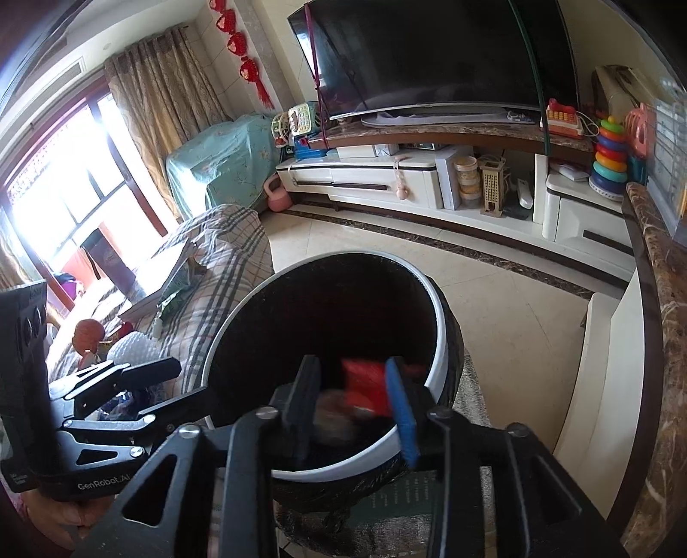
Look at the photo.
Which is more close to camera, the point at (231, 372) or the point at (573, 295)?
point at (231, 372)

please estimate depth for the point at (133, 242)
In mm, please. Just the number.
2140

checking depth order, the point at (399, 213) or the point at (467, 161) nearer the camera?
point at (467, 161)

Is the point at (219, 186) more in the foreground than the point at (436, 432)? Write 1 for yes and 0 for no.
0

Quick check: how far is the point at (231, 372) from the point at (133, 242) (mm)? Just the number.
3029

How much is the distance from the point at (573, 295) to the point at (399, 213) (mm)? Just the number.
837

